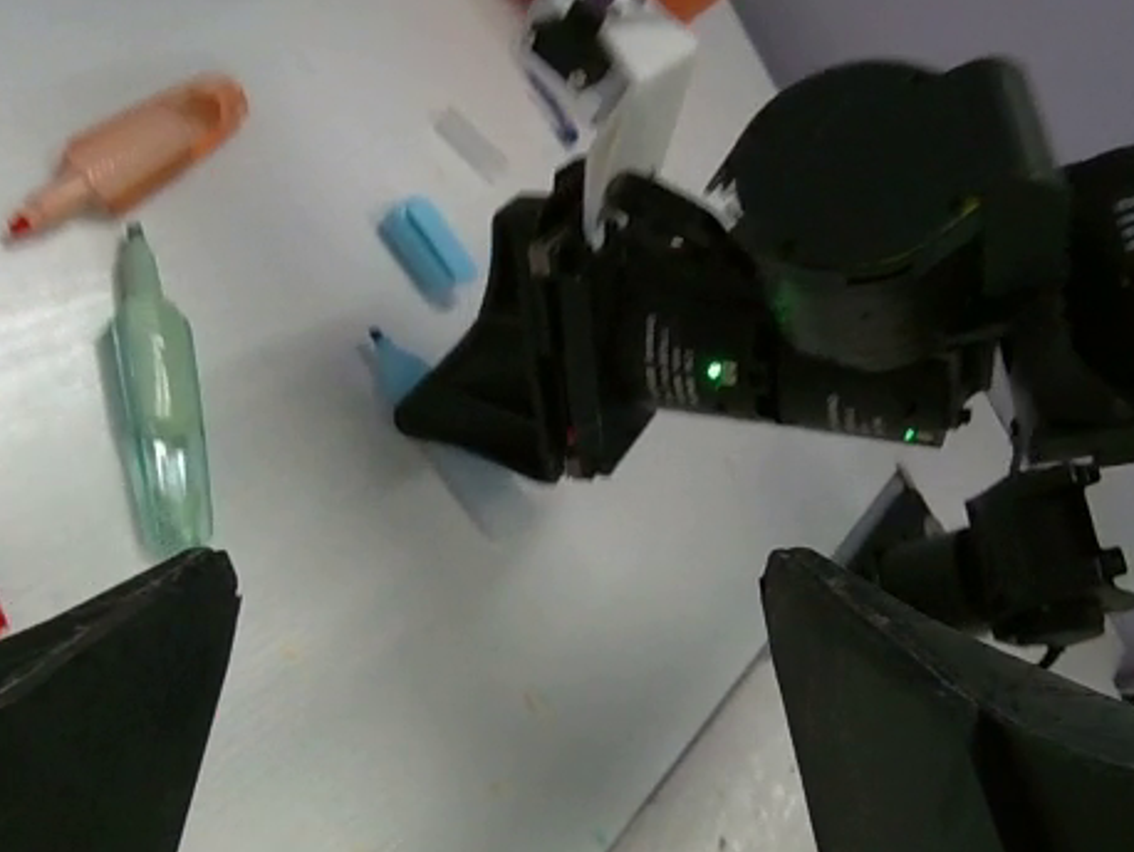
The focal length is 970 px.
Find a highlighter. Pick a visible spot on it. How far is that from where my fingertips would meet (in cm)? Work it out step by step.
Where the fingertips would meet: at (496, 565), depth ≈ 14.9 cm
Highlighter: at (144, 147), depth ≈ 34.1 cm
Ahead = object depth - fingertip depth = 34.1 - 14.9 = 19.2 cm
Right of the fingertips ≈ -13.2 cm
Down from the fingertips ≈ -12.7 cm
Straight-line distance = √(ahead² + right² + down²) = √(19.2² + (-13.2)² + (-12.7)²) = 26.5 cm
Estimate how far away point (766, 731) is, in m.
0.48
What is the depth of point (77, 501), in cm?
29.9
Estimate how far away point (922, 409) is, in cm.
27.7
